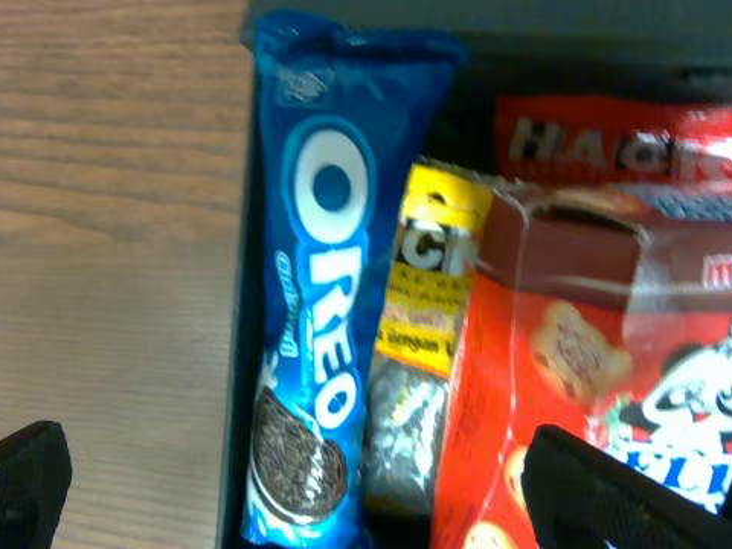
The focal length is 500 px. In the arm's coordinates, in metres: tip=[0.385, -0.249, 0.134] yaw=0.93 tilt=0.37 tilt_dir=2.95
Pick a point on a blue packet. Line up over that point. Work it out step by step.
Blue packet: pixel (354, 83)
Where the gripper would land: (317, 370)
Offset right in the image ~ 0.008 m
Offset up in the image ~ 0.080 m
Image right, in the arm's axes = (cos(yaw), sin(yaw)) = (cos(0.93), sin(0.93)) = (0.598, 0.802)
Image up, in the arm's axes = (-sin(yaw), cos(yaw)) = (-0.802, 0.598)
Move = offset right * image right + offset up * image up = 0.008 * (0.598, 0.802) + 0.080 * (-0.802, 0.598) = (-0.059, 0.054) m
New position = tip + move = (0.385, -0.249) + (-0.059, 0.054) = (0.326, -0.195) m
Length of the move = sqrt((-0.059)**2 + 0.054**2) = 0.080 m
Lined up before the move (within 0.02 m)? 0.080 >= 0.02, so no
